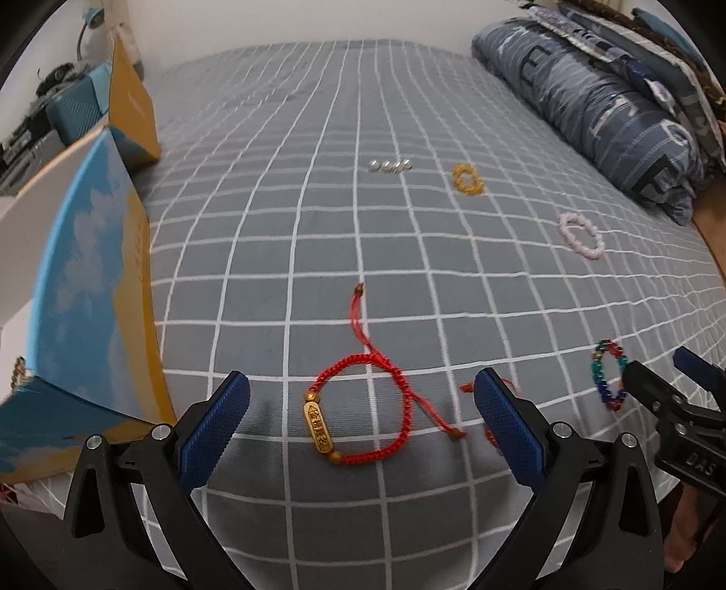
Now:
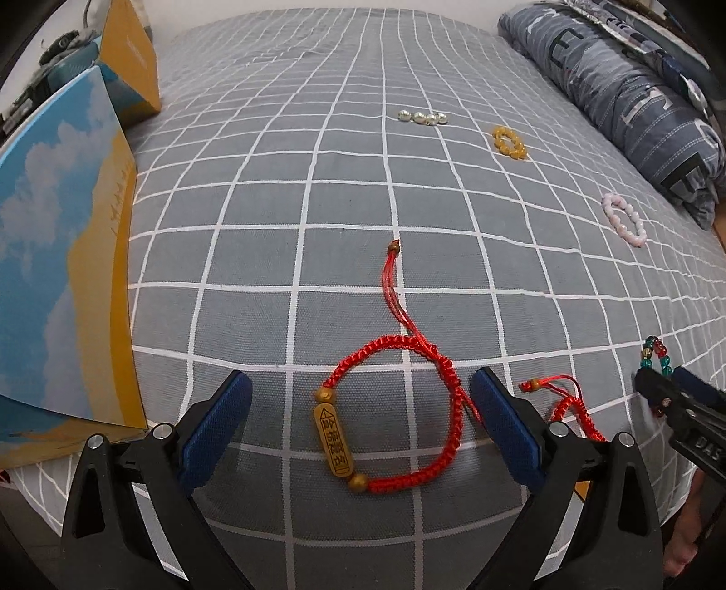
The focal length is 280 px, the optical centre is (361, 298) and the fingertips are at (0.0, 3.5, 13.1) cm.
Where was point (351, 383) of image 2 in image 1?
[329, 388]
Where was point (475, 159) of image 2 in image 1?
[433, 202]
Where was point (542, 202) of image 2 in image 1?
[493, 233]
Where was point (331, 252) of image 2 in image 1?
[312, 294]
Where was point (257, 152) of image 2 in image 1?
[251, 210]
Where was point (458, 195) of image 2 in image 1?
[413, 240]
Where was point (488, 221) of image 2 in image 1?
[439, 258]
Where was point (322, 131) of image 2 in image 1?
[303, 188]
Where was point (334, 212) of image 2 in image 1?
[314, 262]
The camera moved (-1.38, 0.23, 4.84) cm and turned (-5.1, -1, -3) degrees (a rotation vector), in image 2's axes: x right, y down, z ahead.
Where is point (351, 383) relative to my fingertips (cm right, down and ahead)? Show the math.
In image 1: (329, 388)
Lens distortion: too large to triangulate
Depth ~ 11.0 cm
Right of the camera ~ -0.4 cm
Down from the camera ~ 3.5 cm
Offset = (right, down, depth) - fingertips = (-0.4, 3.5, 11.0) - (0.0, 3.5, 13.1) = (-0.4, 0.0, -2.1) cm
If I closed now, would that point be between the fingertips? yes
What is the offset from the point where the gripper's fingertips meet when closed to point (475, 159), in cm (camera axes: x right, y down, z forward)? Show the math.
In image 1: (433, 202)
Lens distortion: too large to triangulate
Depth ~ 19.4 cm
Right of the camera ~ 9.3 cm
Down from the camera ~ -11.3 cm
Offset = (right, down, depth) - fingertips = (9.3, -11.3, 19.4) - (0.0, 3.5, 13.1) = (9.3, -14.8, 6.3) cm
If I closed now, would that point be between the fingertips? no
